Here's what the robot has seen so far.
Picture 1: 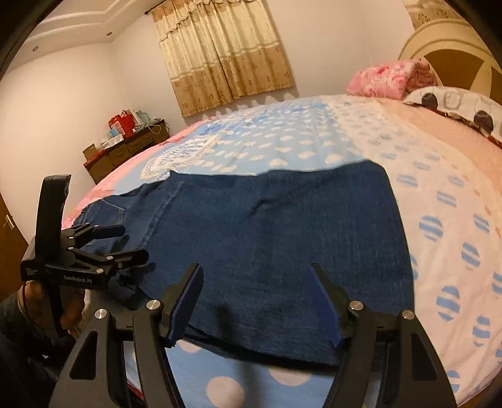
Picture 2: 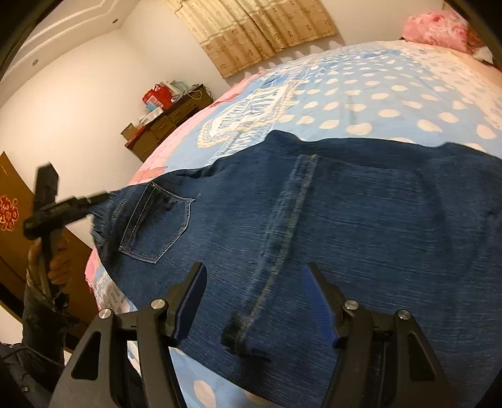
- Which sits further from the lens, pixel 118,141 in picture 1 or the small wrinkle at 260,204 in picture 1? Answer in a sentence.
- Between the small wrinkle at 260,204 in picture 1 and pixel 118,141 in picture 1, the object deeper in the scene is pixel 118,141 in picture 1.
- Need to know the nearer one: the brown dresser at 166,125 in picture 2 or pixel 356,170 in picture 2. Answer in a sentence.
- Of the brown dresser at 166,125 in picture 2 and pixel 356,170 in picture 2, the camera is closer to pixel 356,170 in picture 2.
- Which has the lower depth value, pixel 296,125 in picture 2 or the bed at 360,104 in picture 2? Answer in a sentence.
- Of pixel 296,125 in picture 2 and the bed at 360,104 in picture 2, the one in front from the camera's view is the bed at 360,104 in picture 2.
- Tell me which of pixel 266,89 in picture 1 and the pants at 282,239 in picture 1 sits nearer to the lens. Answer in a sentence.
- In the depth comparison of pixel 266,89 in picture 1 and the pants at 282,239 in picture 1, the closer one is the pants at 282,239 in picture 1.
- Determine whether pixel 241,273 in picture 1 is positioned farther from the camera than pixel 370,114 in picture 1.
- No
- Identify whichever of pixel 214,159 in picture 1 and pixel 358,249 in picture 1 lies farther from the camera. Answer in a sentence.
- Looking at pixel 214,159 in picture 1 and pixel 358,249 in picture 1, the one further back is pixel 214,159 in picture 1.
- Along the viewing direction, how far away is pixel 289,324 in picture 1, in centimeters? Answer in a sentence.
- Measured from the camera, pixel 289,324 in picture 1 is 10.4 cm away.
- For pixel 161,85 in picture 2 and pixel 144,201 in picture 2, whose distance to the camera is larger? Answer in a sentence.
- Comparing pixel 161,85 in picture 2 with pixel 144,201 in picture 2, the object at greater depth is pixel 161,85 in picture 2.
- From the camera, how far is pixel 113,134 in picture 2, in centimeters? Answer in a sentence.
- The distance between the lens and pixel 113,134 in picture 2 is 171.5 cm.
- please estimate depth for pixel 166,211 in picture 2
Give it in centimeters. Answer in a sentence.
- The depth at pixel 166,211 in picture 2 is 26.1 cm.
